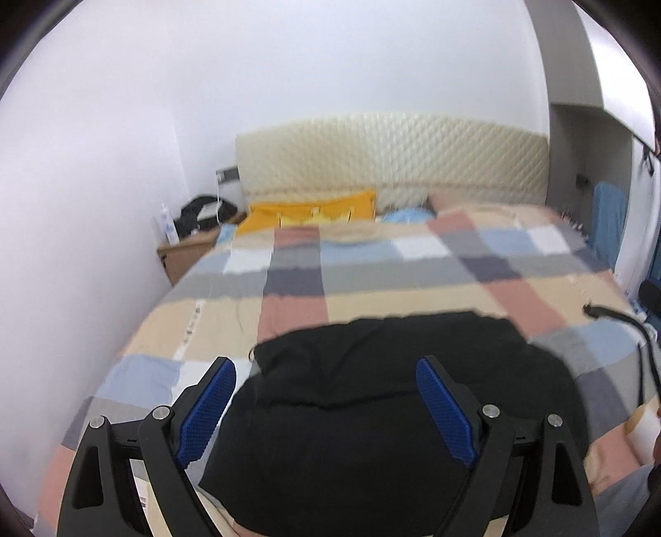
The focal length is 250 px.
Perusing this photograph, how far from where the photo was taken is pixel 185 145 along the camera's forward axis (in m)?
1.217

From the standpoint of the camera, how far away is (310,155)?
1124mm

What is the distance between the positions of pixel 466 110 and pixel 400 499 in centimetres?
150.4

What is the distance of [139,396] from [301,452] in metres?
0.449

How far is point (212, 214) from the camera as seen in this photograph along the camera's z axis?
126.1 cm

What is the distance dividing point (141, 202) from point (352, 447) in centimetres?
142.4

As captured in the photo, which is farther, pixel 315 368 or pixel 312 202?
pixel 312 202

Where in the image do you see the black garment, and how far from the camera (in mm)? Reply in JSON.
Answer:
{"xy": [372, 413], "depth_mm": 222}

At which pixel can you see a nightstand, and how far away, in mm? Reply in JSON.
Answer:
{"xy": [186, 252], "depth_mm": 1148}

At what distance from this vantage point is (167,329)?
60.4 centimetres

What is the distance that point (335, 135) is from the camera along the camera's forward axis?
1.058 m

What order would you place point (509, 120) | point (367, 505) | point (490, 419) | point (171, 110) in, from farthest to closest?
point (171, 110) > point (509, 120) > point (367, 505) > point (490, 419)

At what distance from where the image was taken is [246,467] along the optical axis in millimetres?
187

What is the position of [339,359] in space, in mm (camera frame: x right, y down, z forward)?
(14, 89, 308)

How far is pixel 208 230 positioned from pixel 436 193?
1178 mm

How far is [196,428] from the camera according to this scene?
0.069 m

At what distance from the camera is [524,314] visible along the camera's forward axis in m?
0.498

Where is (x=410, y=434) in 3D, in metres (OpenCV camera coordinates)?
(0.075, 0.133, 0.195)

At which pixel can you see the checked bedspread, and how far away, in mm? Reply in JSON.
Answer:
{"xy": [372, 264], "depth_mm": 779}
